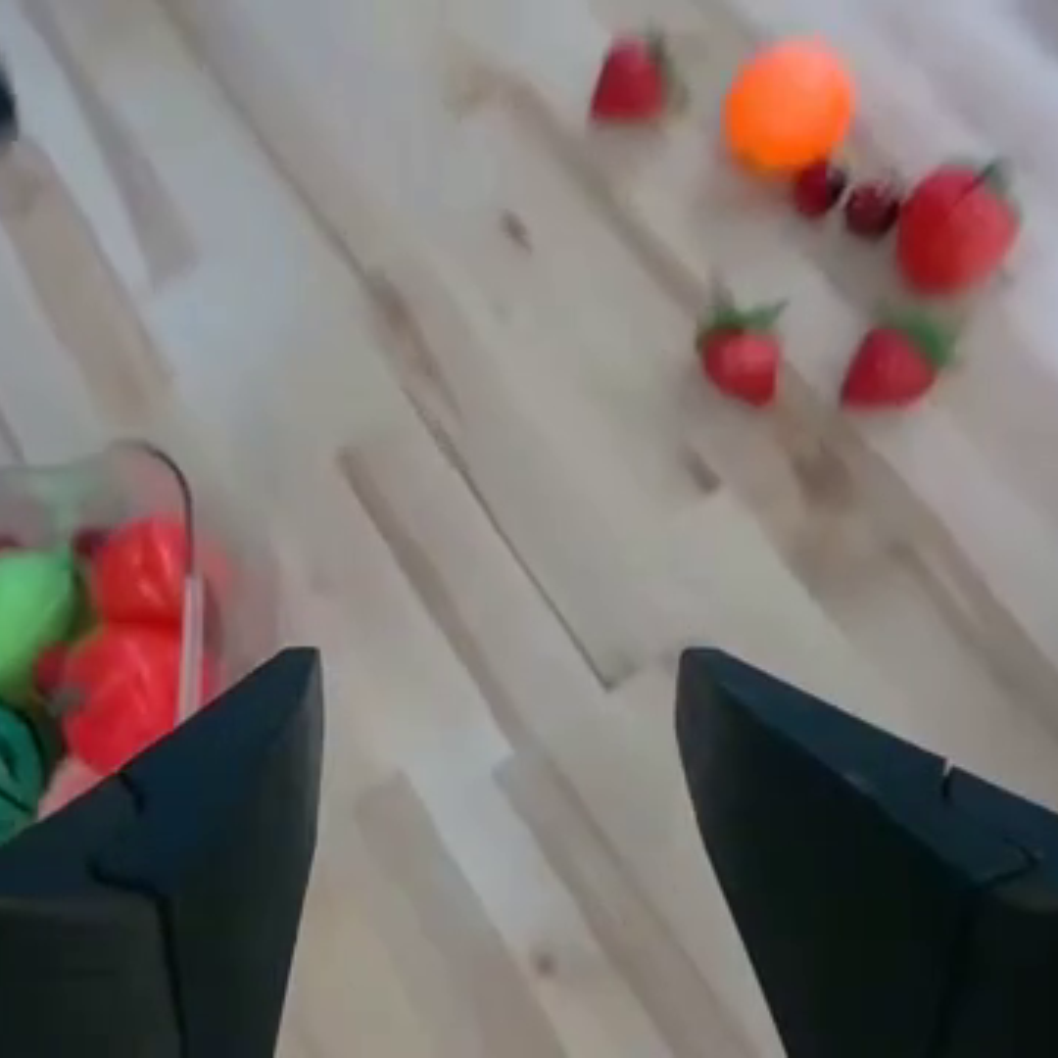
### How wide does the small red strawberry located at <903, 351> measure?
3.8 cm wide.

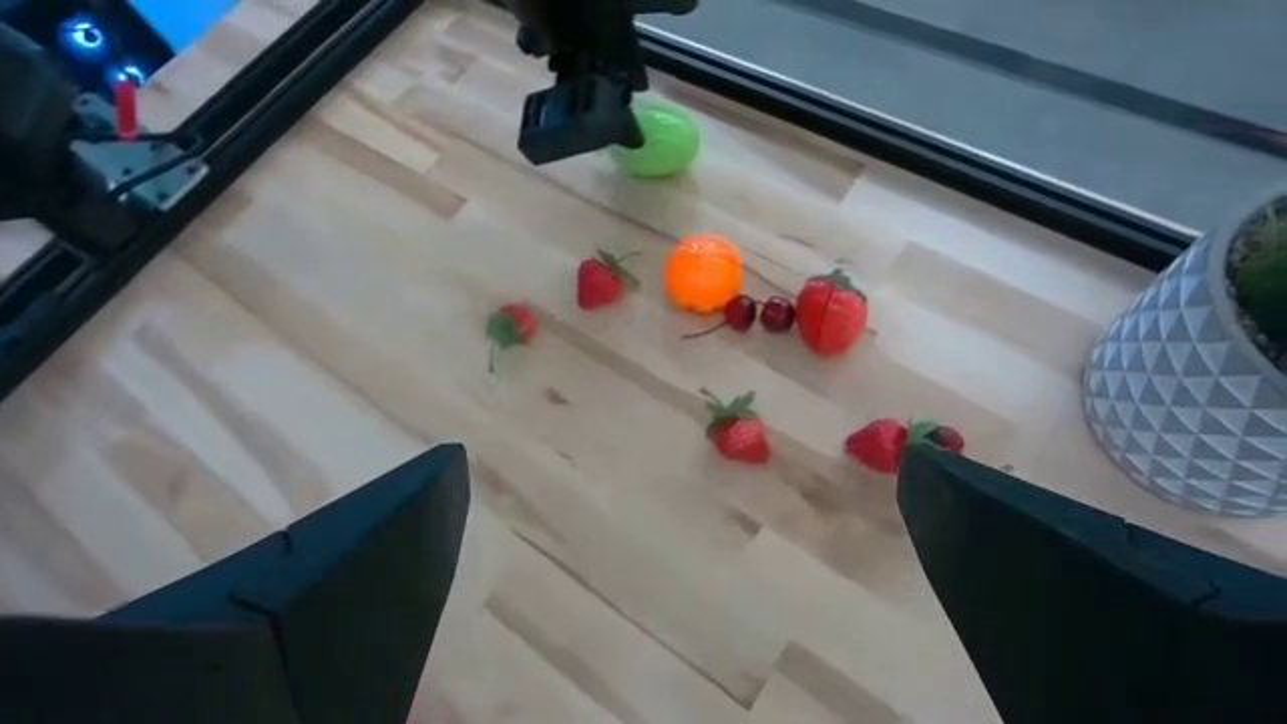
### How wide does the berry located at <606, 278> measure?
3.6 cm wide.

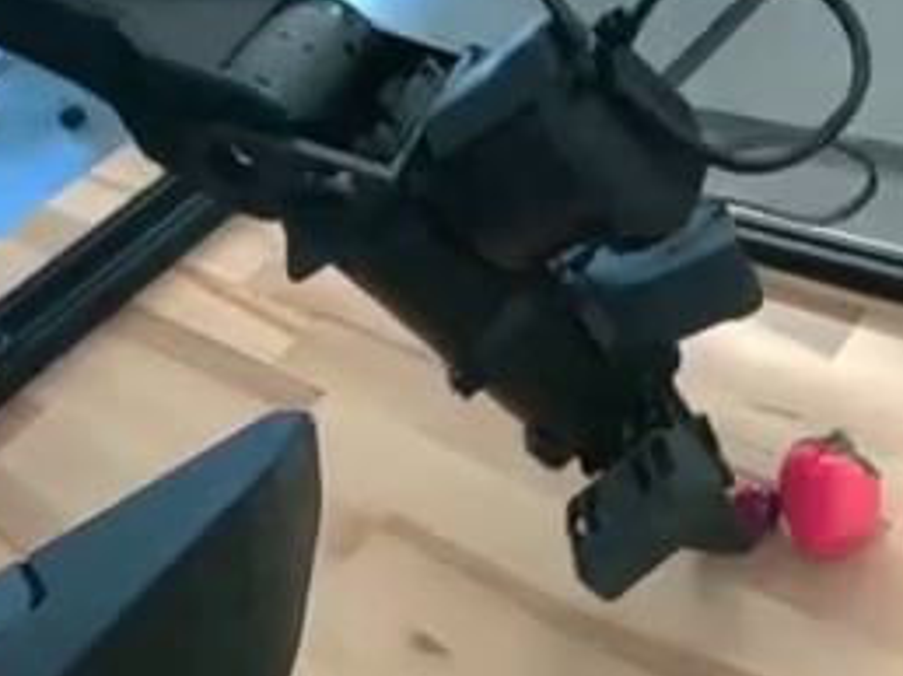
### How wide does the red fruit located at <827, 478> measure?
4.2 cm wide.

